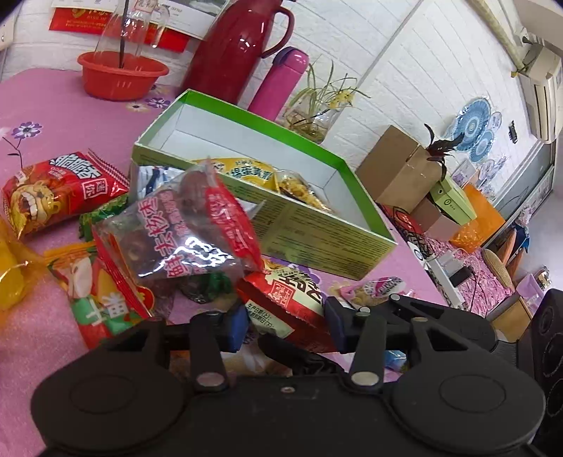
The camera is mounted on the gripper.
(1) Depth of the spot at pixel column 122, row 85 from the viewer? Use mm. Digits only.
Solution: 300
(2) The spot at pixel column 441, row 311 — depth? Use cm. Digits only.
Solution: 15.4
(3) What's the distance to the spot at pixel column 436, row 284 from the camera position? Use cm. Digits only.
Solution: 65.8
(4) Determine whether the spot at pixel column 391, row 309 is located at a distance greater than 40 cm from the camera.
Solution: No.
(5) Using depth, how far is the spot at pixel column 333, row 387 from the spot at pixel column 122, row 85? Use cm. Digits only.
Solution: 46.2
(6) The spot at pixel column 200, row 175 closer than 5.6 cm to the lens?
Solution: No.
